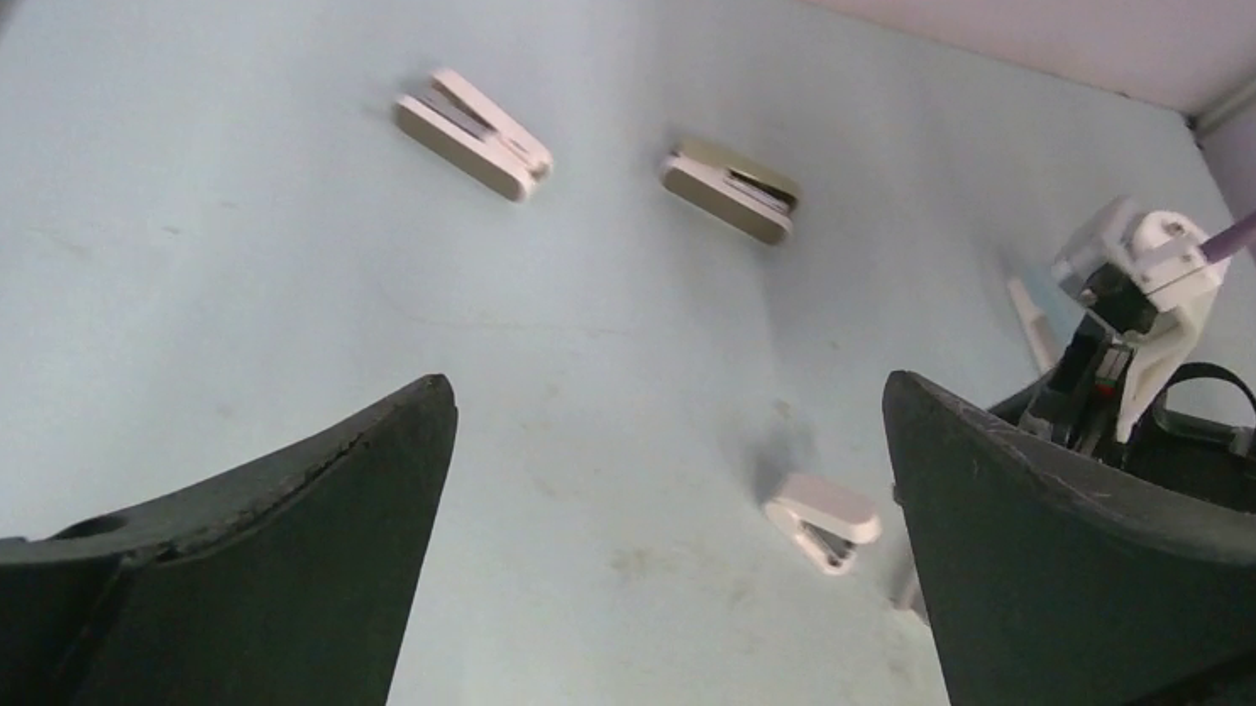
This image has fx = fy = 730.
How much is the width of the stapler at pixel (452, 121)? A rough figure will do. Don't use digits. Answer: five centimetres
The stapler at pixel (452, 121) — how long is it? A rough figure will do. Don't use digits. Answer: ten centimetres
